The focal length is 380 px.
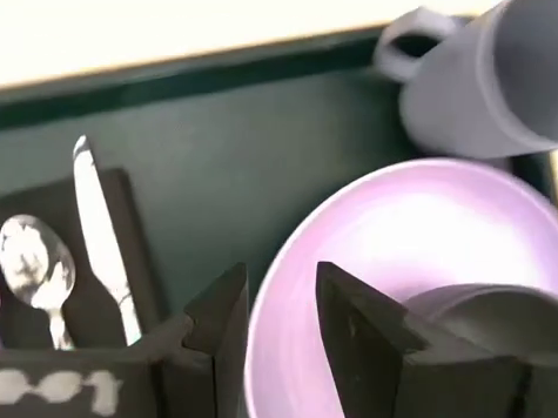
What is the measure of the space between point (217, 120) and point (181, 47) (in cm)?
5.5

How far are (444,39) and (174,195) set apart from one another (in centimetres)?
19.9

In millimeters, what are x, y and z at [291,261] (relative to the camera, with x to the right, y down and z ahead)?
(7, 32, 235)

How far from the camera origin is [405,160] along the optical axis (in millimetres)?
285

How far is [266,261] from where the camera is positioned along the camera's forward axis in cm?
26.3

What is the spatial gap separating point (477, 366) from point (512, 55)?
258 mm

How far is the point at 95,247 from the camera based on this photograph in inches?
9.26

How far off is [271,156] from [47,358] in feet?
0.778

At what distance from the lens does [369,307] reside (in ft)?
0.254

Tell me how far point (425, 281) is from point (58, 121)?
276 mm

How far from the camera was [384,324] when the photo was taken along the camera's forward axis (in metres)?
0.070

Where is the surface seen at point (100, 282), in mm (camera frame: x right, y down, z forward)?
(-116, 47, 237)

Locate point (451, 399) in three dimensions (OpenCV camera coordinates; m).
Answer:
(0.022, 0.024, 0.049)

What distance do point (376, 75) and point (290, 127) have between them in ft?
0.247

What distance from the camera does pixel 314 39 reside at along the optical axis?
249mm

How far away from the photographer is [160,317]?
0.805 feet

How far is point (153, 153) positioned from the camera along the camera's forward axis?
0.250 metres

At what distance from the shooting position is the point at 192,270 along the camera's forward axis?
0.829ft
